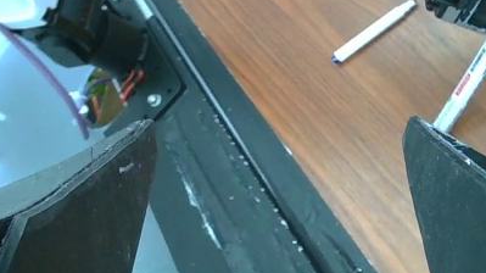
How far forward until the jaws are level with the pen near [396, 15]?
Roughly 21.0 centimetres ahead of the tips.
Left of the end effector or right of it, where's the pen near [396, 15]?
I'd say right.
